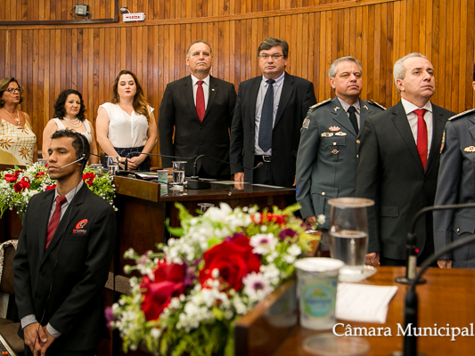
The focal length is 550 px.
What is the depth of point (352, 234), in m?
1.27
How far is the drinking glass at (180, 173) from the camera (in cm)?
336.5
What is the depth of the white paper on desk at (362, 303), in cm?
117.9
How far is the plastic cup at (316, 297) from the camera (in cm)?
104.0
